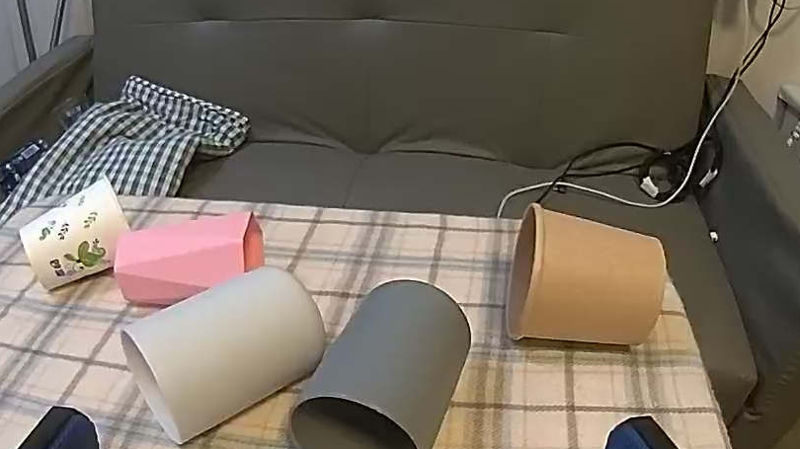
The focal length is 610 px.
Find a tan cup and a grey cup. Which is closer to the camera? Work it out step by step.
Tan cup: pixel (588, 282), depth: about 34.3 cm
Grey cup: pixel (423, 332), depth: about 31.0 cm
Compare the depths: 31.0 < 34.3
Answer: grey cup
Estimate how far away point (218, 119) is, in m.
1.075
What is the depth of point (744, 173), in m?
0.770
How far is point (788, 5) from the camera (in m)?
0.891
